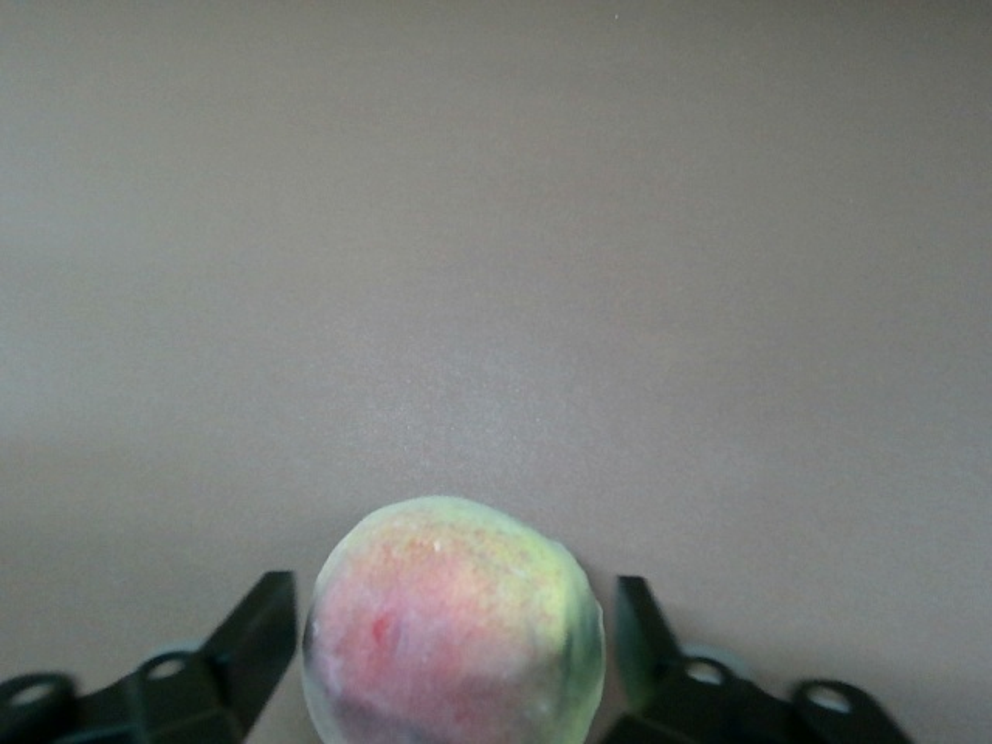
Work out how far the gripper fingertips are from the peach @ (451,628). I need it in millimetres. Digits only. 34
